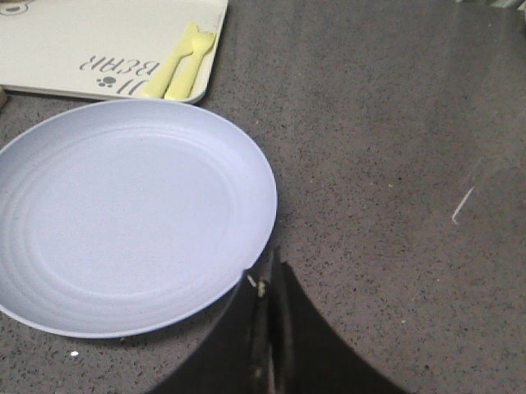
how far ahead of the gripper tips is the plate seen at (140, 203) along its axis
21.3 cm
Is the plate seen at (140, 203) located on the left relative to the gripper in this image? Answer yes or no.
yes
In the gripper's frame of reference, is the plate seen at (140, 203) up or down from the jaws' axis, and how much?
6.0 cm down
